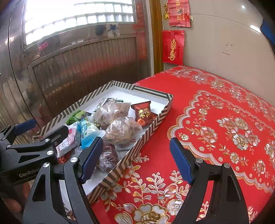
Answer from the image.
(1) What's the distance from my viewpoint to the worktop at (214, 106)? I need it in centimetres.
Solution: Approx. 26.1 cm
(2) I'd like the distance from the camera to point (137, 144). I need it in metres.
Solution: Approx. 0.160 m
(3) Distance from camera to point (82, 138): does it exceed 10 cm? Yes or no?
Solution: Yes
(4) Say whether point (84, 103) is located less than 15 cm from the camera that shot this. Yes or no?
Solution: No
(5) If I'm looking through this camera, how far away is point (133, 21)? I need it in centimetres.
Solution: Approx. 47.2 cm
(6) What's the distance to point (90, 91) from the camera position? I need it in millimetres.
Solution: Approx. 516 mm
